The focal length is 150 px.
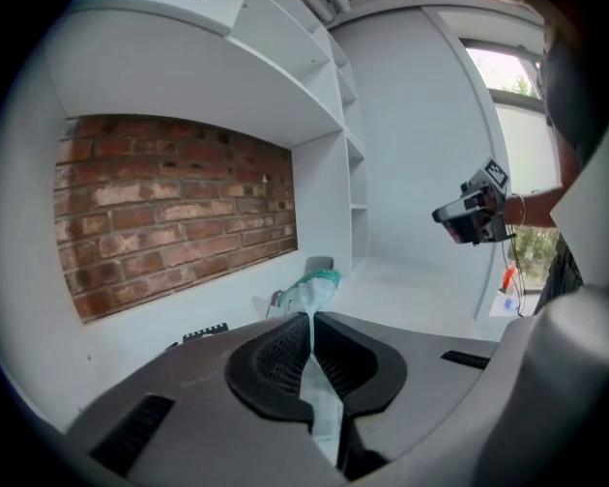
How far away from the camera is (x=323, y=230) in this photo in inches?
20.55

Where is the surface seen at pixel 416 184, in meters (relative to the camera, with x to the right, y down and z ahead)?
(0.525, -0.279, 0.559)

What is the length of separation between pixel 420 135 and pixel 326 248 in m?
0.715

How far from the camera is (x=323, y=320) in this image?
9.4 centimetres

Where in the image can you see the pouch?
[312, 287]

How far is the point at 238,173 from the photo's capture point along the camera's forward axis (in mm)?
451

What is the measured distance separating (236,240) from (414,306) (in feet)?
1.855

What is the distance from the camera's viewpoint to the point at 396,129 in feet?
1.730

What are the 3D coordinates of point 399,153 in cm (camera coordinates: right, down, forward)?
(45.3, -43.1, 55.5)

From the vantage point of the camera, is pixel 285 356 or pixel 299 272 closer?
pixel 285 356

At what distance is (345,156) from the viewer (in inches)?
16.36

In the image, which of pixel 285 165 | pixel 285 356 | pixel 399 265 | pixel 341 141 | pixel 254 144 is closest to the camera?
pixel 285 356

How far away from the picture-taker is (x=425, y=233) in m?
0.589

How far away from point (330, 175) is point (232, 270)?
46.1 cm

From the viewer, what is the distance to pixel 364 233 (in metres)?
0.690

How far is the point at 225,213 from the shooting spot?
0.435 meters

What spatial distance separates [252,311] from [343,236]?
0.356 m

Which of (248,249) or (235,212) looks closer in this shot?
(235,212)
